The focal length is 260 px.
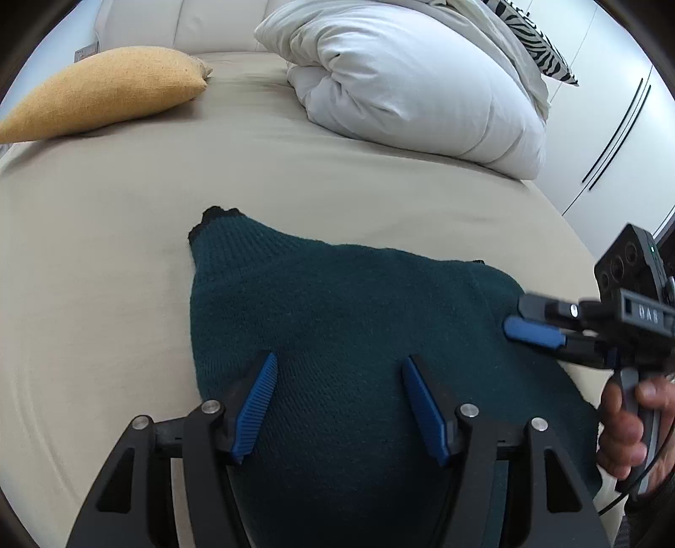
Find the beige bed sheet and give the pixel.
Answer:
(105,274)

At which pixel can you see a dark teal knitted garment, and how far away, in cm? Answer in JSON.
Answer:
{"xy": [337, 320], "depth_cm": 13.4}

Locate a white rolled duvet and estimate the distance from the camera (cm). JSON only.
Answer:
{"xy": [414, 80], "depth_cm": 22.3}

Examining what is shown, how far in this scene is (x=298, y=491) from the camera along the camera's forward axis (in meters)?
0.09

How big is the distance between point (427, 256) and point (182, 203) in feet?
0.68

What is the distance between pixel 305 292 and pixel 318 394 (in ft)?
0.17

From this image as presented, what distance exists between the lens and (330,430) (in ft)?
0.34

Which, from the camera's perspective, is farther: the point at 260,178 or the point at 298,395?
the point at 260,178

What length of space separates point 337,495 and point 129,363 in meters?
0.12

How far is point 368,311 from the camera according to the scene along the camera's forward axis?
14.2 cm

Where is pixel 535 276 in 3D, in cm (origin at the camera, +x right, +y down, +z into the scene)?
(27.2, -1.9, 28.1)

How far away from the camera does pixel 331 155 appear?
26.5 cm

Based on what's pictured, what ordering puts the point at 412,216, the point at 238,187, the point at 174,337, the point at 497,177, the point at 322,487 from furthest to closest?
1. the point at 497,177
2. the point at 412,216
3. the point at 238,187
4. the point at 174,337
5. the point at 322,487

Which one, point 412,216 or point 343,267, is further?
point 412,216

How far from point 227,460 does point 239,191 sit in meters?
0.19

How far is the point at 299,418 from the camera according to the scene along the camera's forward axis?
104 millimetres

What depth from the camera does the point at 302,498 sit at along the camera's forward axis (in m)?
0.09

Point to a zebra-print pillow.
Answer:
(536, 38)

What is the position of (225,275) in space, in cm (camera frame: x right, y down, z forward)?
(-6.1, -0.8, 13.2)

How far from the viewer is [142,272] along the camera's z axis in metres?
0.13

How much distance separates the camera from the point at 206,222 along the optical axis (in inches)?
5.90

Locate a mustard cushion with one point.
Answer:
(101, 90)
